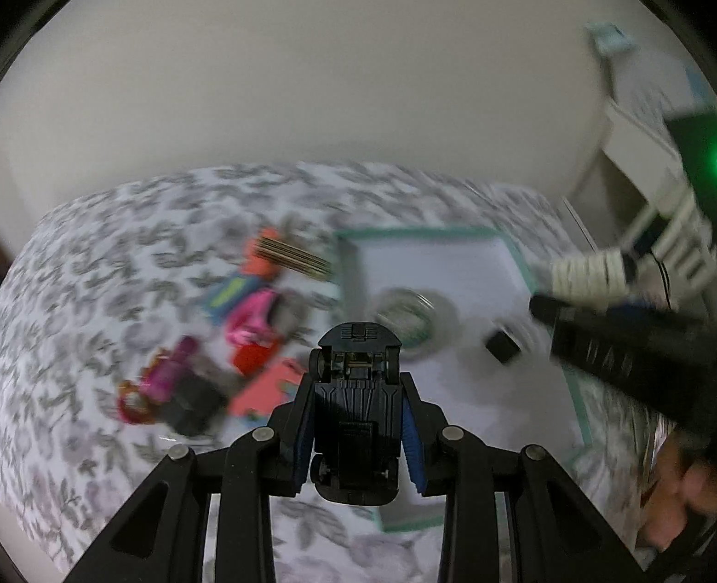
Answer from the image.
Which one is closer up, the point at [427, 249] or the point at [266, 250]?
The point at [266, 250]
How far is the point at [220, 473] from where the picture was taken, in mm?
Around 59 mm
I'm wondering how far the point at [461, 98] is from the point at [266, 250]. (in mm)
Around 393 mm
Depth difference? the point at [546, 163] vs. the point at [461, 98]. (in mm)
Around 75 mm
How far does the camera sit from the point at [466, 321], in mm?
Around 278 mm
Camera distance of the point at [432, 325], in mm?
Around 240 mm
